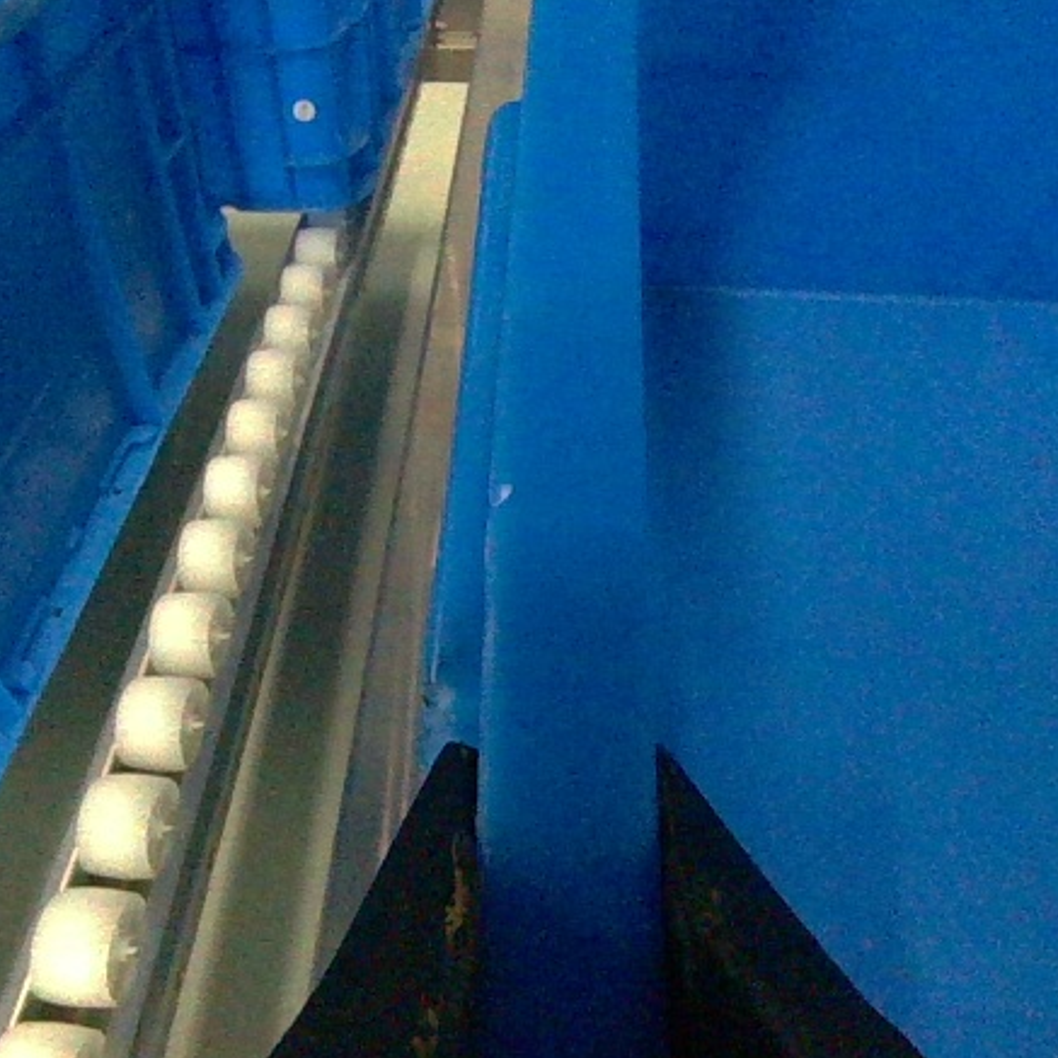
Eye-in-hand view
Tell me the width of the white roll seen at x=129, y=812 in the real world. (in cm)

Roughly 2.7 centimeters.

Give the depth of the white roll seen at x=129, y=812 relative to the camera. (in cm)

Roughly 29.3 centimeters.

